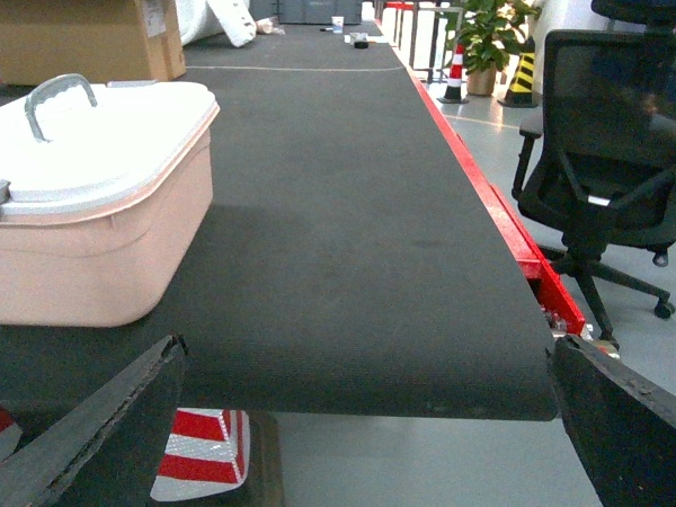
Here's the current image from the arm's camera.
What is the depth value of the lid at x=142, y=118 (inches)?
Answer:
18.6 inches
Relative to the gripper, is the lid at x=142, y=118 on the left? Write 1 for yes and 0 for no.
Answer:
1
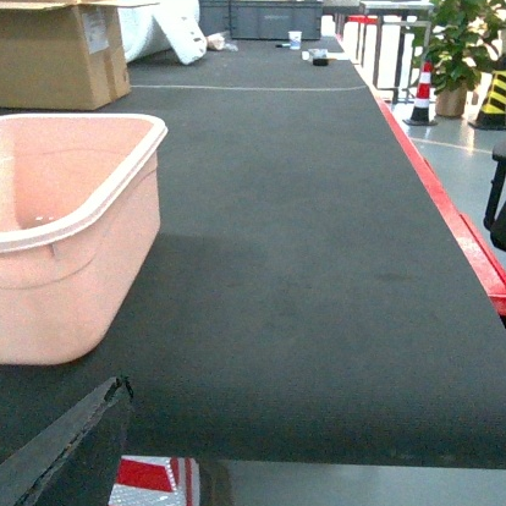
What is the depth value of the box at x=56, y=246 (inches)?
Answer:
14.0 inches
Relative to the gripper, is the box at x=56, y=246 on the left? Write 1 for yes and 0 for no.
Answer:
1
